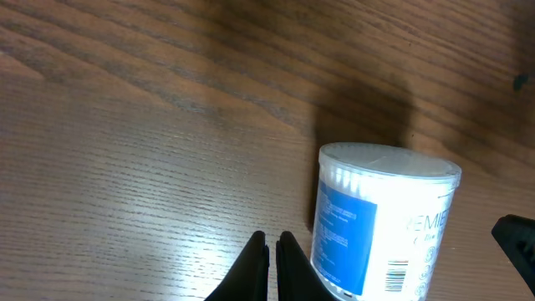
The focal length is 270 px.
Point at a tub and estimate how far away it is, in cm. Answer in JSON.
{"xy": [380, 226], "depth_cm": 14.9}
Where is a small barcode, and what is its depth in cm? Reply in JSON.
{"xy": [399, 276], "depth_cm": 15.4}
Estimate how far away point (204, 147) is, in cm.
18.5
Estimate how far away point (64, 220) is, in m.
0.177
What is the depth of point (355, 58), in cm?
19.3
